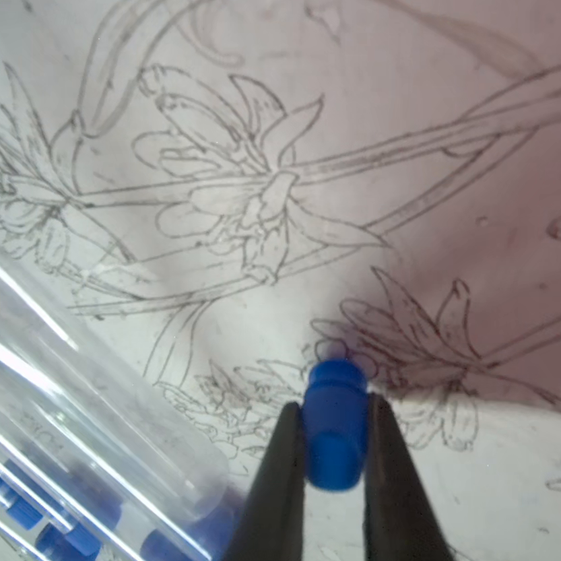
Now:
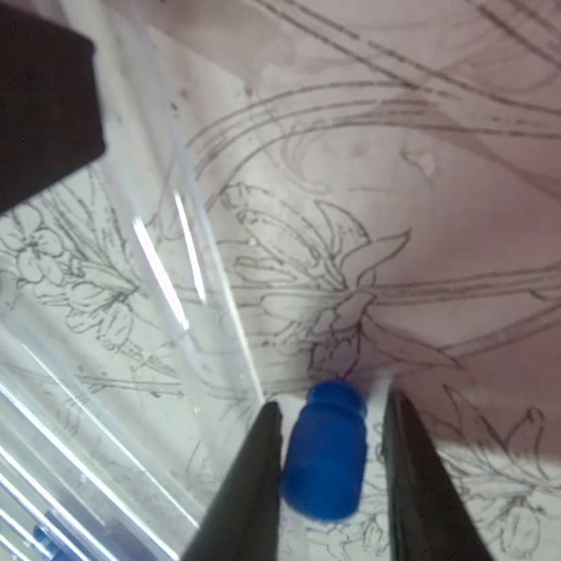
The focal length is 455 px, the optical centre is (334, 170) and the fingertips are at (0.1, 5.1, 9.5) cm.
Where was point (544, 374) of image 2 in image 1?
[464, 241]
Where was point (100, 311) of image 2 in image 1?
[36, 230]
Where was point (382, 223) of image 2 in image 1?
[296, 91]
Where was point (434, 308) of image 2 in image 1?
[353, 181]
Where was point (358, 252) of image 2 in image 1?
[276, 128]
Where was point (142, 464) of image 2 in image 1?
[97, 398]
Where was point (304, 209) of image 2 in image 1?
[220, 86]
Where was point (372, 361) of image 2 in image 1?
[302, 250]
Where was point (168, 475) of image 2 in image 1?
[123, 407]
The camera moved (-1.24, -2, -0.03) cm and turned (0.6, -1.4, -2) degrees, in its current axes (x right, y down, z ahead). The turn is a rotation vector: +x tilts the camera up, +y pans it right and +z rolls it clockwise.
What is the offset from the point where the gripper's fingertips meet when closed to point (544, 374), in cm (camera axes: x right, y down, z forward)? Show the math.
Same point in image 1: (464, 241)
Lens distortion: small
Corrected for the turn = (464, 241) rotated by (-0.6, 1.4, 2) degrees = (474, 251)
Disparity in y = 251 - 374 = -123 px
Pixels from centre = 251 - 170 = 81 px
Depth = (focal length × move down - pixels from centre × move ahead) / disparity = (455 × (-2) - 81 × (-0.03)) / (-123) = (-910 - (-2.43)) / (-123) = -907.57 / (-123) = 7.4 cm
Right of the camera ≈ 3.4 cm
Down from the camera ≈ 3.1 cm
Offset = (right, down, depth) - fingertips = (3.4, 3.1, 7.4) - (0.1, 5.1, 9.5) = (3.3, -2.0, -2.1) cm
Between the fingers? no
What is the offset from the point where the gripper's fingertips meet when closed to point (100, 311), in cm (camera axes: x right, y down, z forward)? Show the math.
Same point in image 1: (36, 230)
Lens distortion: small
Corrected for the turn = (36, 230) rotated by (-0.6, 1.4, 2) degrees = (49, 224)
Disparity in y = 224 - 311 = -87 px
Pixels from centre = 224 - 170 = 54 px
Depth = (focal length × move down - pixels from centre × move ahead) / disparity = (455 × (-2) - 54 × (-0.03)) / (-87) = (-910 - (-1.62)) / (-87) = -908.38 / (-87) = 10.4 cm
Right of the camera ≈ -5.4 cm
Down from the camera ≈ 3.0 cm
Offset = (right, down, depth) - fingertips = (-5.4, 3.0, 10.4) - (0.1, 5.1, 9.5) = (-5.5, -2.1, 0.9) cm
Between the fingers? no
